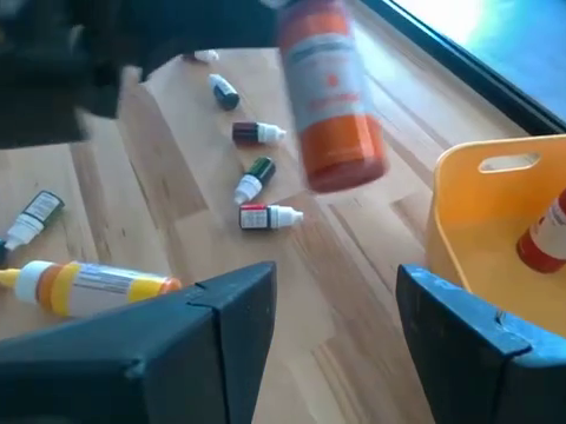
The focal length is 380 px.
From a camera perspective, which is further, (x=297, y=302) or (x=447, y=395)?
(x=297, y=302)

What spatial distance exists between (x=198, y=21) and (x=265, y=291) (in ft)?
0.448

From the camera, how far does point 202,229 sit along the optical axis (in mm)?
302

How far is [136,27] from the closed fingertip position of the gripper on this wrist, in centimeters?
13.9

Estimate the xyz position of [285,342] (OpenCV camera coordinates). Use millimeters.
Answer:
(2, 85, 250)

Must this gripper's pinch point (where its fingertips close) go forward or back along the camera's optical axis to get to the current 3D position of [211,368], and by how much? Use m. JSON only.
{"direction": "back", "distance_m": 0.051}

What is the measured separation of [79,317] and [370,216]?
218mm

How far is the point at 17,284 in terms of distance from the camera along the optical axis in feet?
0.807

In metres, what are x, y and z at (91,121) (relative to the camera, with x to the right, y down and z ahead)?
(-0.182, -0.086, 0.374)

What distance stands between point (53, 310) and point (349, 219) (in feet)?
0.702

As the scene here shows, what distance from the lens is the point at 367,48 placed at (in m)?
0.462

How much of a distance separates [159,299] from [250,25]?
0.495 feet

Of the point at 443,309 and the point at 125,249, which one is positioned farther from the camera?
the point at 125,249

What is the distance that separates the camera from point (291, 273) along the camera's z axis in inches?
11.02

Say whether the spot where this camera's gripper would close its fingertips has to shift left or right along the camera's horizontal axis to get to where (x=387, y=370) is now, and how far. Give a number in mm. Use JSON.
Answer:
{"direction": "right", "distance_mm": 50}

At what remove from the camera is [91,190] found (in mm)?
325

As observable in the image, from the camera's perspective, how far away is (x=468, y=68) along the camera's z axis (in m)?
0.418

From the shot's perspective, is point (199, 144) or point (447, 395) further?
point (199, 144)

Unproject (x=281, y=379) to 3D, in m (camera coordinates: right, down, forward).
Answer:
(-0.001, 0.104, 0.236)

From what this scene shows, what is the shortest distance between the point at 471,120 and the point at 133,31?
34.1 centimetres

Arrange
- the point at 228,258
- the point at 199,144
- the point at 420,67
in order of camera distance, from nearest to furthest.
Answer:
1. the point at 228,258
2. the point at 199,144
3. the point at 420,67

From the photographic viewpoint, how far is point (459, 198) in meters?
0.280

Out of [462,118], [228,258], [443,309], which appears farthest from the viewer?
[462,118]

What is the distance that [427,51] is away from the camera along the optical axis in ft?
1.504

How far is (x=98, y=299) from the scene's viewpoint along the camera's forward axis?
0.235 m

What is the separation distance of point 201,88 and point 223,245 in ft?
0.647

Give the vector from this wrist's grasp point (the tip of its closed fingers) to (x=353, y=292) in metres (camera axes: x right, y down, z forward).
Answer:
(0.033, 0.039, 0.163)
